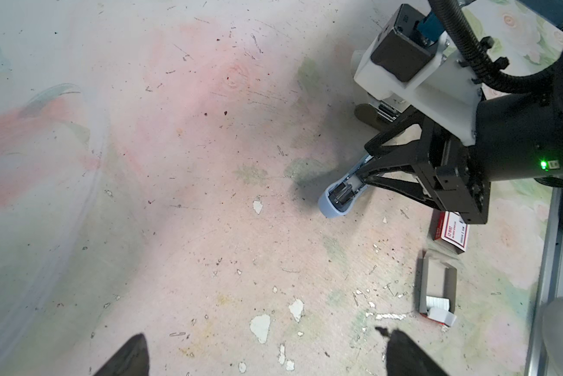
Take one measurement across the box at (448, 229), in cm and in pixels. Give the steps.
Real span: about 3.5 cm
Edges: (436, 227), (467, 234)
Apparent span = sqrt((467 - 436)^2 + (234 - 227)^2) = 32 px
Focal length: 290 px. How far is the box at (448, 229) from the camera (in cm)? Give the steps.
Depth = focal length * real span / apparent span = 290 * 3.5 / 32 = 31.7 cm
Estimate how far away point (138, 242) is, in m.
0.256
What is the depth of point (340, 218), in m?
0.301
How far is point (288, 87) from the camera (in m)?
0.340
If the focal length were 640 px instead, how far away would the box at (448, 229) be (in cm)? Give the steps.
Depth = focal length * real span / apparent span = 640 * 3.5 / 32 = 70.0 cm
